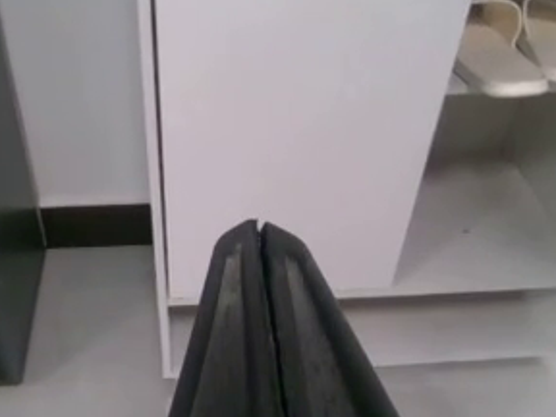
Estimate how far from the lens pixel x=435, y=6 is. I need it in inches. Return JSON.
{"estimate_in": 21.3}
how far apart pixel x=97, y=170 and pixel x=504, y=402
I need it in inches. Return JSON.
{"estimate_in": 24.9}
How far into the scene is pixel x=172, y=234, counting from the camera (inches)? Return JSON.
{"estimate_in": 25.0}
